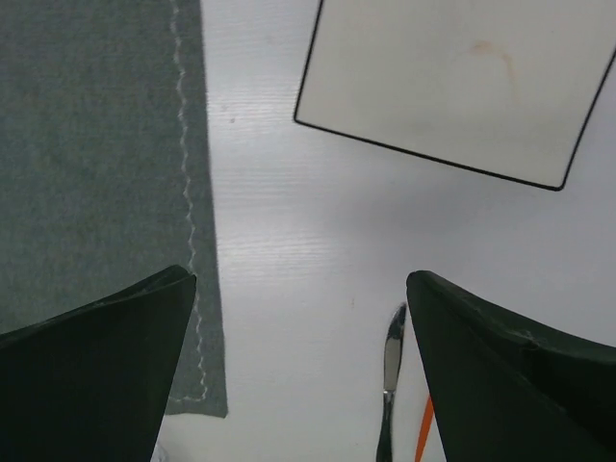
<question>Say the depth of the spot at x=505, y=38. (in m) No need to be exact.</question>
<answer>About 0.29 m</answer>
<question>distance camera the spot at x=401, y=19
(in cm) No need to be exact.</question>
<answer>About 29 cm</answer>
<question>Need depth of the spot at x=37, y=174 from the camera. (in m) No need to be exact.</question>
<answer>About 0.35 m</answer>
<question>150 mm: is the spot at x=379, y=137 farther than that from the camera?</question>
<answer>Yes</answer>
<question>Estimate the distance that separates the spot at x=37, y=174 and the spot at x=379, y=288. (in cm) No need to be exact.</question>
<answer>About 33 cm</answer>
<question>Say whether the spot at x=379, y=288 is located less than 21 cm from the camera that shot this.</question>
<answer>No</answer>
